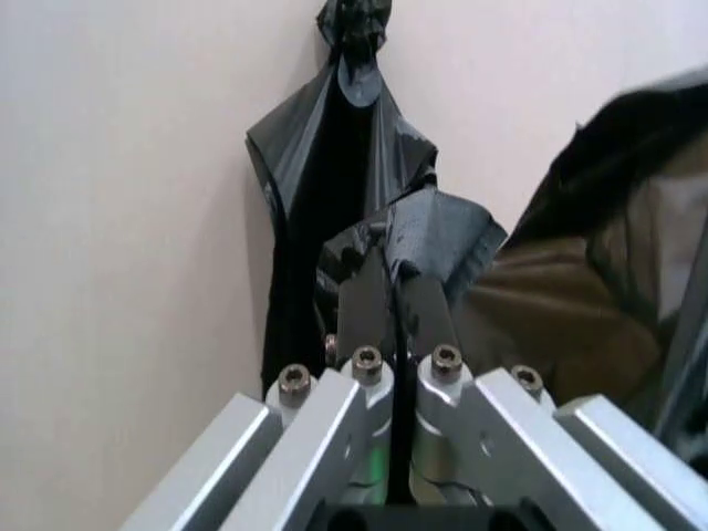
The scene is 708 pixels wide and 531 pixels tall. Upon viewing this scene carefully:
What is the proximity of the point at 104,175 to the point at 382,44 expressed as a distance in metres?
0.31

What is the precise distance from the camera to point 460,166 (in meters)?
0.53

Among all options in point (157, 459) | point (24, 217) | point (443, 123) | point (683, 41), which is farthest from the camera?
point (683, 41)

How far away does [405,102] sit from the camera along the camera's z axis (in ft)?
1.56

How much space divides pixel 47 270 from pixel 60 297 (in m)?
0.02

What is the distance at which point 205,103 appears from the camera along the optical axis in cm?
37.5

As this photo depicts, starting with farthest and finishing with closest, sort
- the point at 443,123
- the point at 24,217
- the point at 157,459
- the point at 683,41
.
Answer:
1. the point at 683,41
2. the point at 443,123
3. the point at 157,459
4. the point at 24,217

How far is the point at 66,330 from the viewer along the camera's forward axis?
0.34 m

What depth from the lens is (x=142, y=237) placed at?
36.3cm

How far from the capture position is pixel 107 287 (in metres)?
0.35

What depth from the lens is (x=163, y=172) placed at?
1.198ft

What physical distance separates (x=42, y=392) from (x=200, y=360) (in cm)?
14.1

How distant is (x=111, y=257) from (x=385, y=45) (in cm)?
36.2

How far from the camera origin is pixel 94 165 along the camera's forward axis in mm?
340

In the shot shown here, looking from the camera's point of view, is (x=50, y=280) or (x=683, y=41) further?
(x=683, y=41)

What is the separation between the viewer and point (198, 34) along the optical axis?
36.6 cm

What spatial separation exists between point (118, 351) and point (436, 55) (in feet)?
1.54

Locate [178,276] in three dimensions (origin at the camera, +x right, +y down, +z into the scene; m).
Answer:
(-0.187, 0.007, 0.381)

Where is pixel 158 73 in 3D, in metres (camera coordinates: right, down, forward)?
(-0.195, -0.145, 0.355)

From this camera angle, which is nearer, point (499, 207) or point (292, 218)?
point (292, 218)

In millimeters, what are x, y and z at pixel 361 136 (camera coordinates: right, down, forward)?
(8, -102, 373)

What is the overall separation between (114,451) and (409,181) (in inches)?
14.67

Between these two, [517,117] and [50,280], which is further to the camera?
[517,117]
